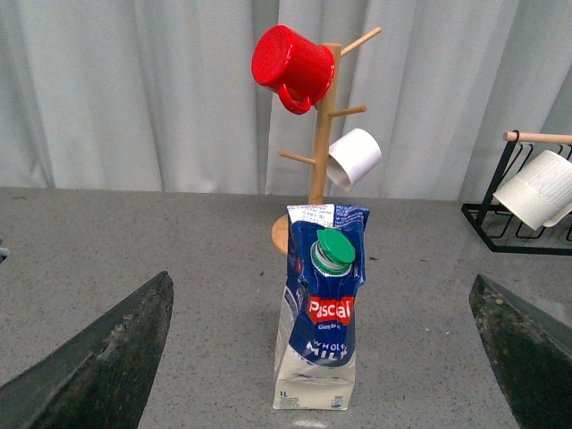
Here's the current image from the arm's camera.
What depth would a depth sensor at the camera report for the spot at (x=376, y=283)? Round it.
0.51 meters, roughly.
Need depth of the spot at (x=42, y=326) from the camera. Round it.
0.41 meters from the camera.
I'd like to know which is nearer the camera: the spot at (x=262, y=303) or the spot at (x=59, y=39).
Looks like the spot at (x=262, y=303).
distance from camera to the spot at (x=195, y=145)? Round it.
Roughly 0.64 meters.
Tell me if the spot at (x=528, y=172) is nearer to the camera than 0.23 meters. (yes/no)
no
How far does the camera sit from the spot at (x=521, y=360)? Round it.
0.08 meters.
